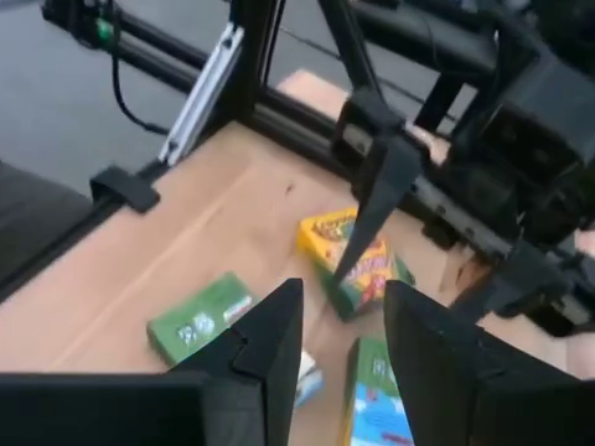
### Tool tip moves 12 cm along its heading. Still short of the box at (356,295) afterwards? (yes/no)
Yes

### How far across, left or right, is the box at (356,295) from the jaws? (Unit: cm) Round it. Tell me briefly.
Should be 2 cm to the right.

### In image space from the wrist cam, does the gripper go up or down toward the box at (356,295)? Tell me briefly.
Direction: down.

